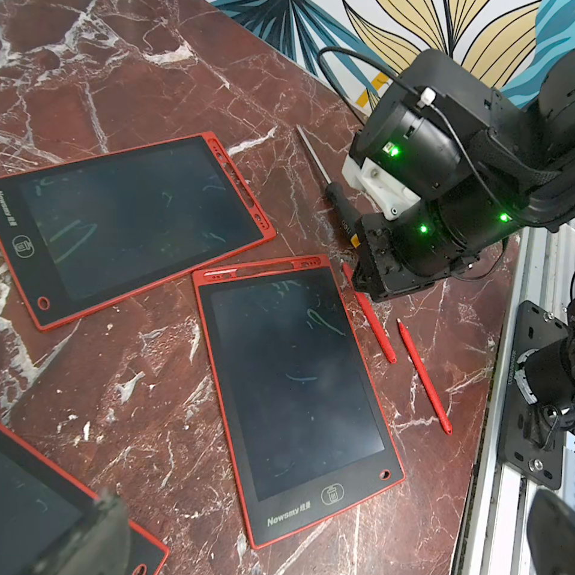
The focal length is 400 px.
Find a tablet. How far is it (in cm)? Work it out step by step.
Position in the image: (110, 224)
Opposite edges: (6, 259), (235, 166)
Apparent span = sqrt((235 - 6)**2 + (259 - 166)**2) = 247 px
Actual span ~ 22.5 cm
Distance from the camera = focal length * actual span / apparent span = 400 * 22.5 / 247 = 36.4 cm
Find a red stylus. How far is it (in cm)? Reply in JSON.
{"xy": [446, 424], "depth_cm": 40.2}
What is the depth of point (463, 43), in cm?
54.0
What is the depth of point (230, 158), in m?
0.461
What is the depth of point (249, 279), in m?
0.397
